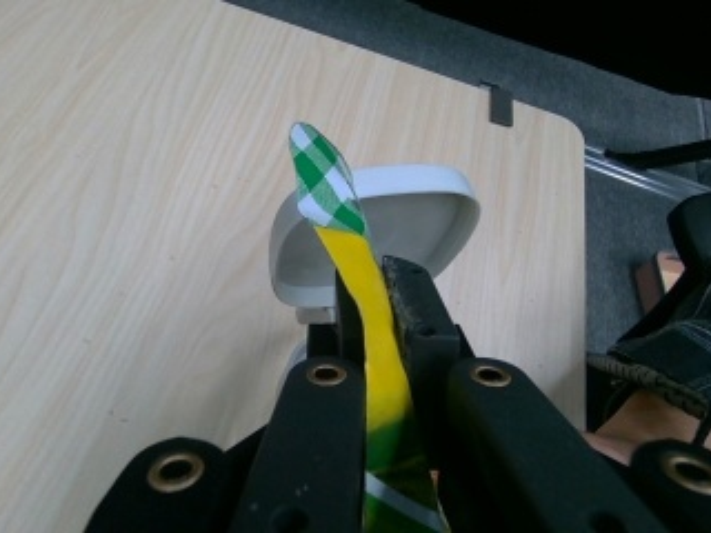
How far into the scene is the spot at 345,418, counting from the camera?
about 62 mm
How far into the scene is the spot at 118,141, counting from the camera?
about 344 mm
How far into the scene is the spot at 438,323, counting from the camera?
about 85 mm
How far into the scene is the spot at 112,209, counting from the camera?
about 318 mm
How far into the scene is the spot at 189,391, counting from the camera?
about 278 mm
